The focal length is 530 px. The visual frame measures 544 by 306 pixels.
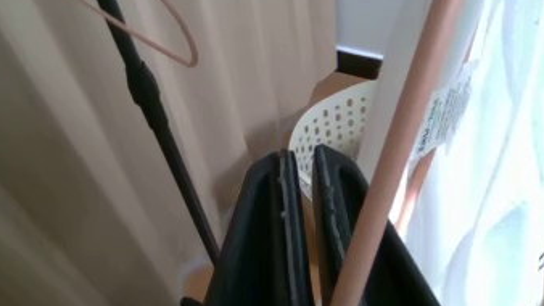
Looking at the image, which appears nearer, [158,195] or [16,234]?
[16,234]

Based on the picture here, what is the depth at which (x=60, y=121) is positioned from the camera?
0.81 metres

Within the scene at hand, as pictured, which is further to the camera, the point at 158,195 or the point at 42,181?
the point at 158,195

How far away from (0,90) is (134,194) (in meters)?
0.37

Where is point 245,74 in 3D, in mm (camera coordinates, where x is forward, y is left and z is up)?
(1195, 61, 175)

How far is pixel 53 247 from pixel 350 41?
0.91 m

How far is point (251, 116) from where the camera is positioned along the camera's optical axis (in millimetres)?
1278

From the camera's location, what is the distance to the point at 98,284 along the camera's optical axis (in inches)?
39.67

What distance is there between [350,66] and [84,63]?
2.724 feet

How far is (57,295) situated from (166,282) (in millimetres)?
351

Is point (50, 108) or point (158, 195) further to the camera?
point (158, 195)

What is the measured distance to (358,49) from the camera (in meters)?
1.41

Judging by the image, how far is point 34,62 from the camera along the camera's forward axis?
0.73 m

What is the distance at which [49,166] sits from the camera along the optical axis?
0.81 meters

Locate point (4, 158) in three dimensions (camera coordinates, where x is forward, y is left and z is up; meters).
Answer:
(0.731, 0.380, -0.008)

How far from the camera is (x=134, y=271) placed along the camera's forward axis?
109.9 centimetres

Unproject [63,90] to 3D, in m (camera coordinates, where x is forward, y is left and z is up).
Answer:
(0.792, 0.316, 0.094)

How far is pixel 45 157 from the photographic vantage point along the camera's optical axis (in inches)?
31.43

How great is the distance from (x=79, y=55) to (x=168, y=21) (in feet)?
0.62

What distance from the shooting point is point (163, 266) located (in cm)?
118.7

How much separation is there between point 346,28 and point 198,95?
0.51 meters
